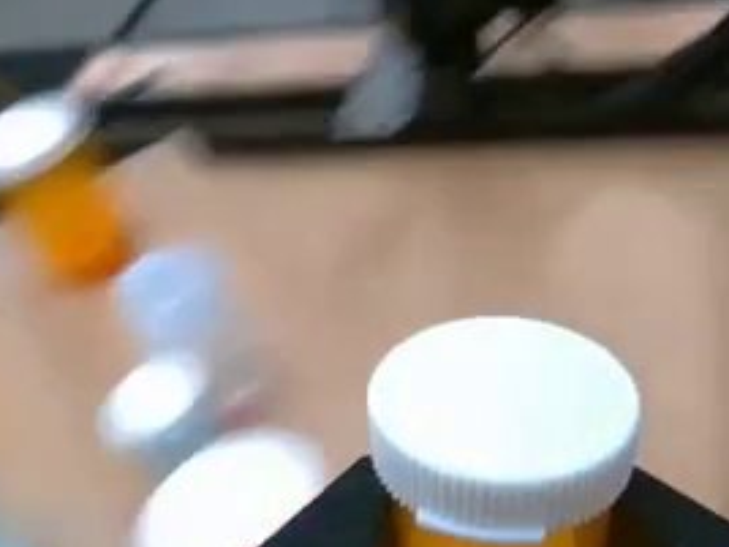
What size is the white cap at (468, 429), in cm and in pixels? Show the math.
Real size ≈ 2.6 cm
Opposite edges: (371, 429), (637, 429)
Size in the image = 637 − 371 = 266 px
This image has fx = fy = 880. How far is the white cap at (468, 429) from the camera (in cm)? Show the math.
Distance from the camera = focal length × real size ÷ size in the image = 880 × 2.6 ÷ 266 = 8.6 cm
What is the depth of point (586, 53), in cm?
68.1
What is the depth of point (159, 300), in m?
0.272
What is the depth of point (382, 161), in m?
0.650
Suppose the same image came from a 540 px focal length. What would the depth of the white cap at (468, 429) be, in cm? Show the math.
Distance from the camera = focal length × real size ÷ size in the image = 540 × 2.6 ÷ 266 = 5.3 cm
